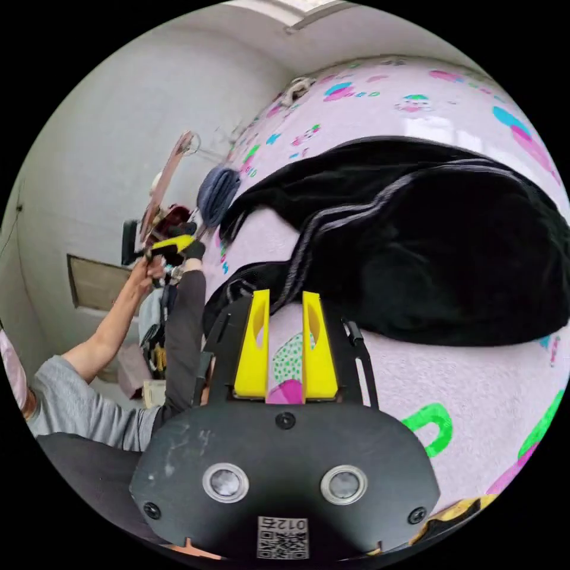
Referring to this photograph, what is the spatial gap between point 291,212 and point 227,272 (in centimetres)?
39.4

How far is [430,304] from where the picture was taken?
19.7 cm

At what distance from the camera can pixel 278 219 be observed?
520 millimetres

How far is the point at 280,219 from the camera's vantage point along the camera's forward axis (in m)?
0.51

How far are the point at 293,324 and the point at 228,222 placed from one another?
653 millimetres

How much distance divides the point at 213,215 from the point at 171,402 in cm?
105.3

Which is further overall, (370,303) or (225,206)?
(225,206)

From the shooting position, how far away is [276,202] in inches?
20.13

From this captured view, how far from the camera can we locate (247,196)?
2.090 ft

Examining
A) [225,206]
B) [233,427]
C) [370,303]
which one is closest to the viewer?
[233,427]

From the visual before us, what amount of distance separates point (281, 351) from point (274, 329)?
0.199 feet

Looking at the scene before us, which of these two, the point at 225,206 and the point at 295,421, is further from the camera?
the point at 225,206

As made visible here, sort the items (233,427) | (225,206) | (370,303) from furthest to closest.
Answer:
1. (225,206)
2. (370,303)
3. (233,427)

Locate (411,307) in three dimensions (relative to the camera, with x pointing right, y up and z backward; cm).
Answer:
(19.9, -2.7, -21.8)

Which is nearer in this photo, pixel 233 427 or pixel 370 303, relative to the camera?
pixel 233 427

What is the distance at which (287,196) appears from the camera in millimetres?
468

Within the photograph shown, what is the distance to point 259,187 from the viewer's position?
0.58 meters

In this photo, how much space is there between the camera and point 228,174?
2.699 feet

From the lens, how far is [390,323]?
23.8 cm

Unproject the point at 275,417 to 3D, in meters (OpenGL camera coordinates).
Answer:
(-0.003, -0.041, -0.045)

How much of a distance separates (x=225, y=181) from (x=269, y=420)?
1.12 m

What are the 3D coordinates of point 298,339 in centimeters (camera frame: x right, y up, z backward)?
(3.0, -10.8, -35.8)

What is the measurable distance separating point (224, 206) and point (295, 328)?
91.6 cm
